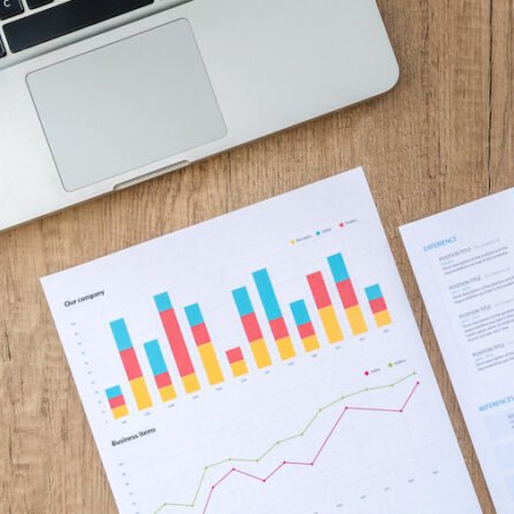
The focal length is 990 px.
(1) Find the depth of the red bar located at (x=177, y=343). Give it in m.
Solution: 0.602
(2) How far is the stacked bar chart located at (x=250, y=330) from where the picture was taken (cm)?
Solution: 60.1
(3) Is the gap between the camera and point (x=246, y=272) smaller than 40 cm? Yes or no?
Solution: no
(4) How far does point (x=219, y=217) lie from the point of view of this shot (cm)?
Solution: 60.1
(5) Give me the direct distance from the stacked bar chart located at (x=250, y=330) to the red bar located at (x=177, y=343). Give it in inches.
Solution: 1.8
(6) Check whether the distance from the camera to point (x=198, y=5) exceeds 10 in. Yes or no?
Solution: yes
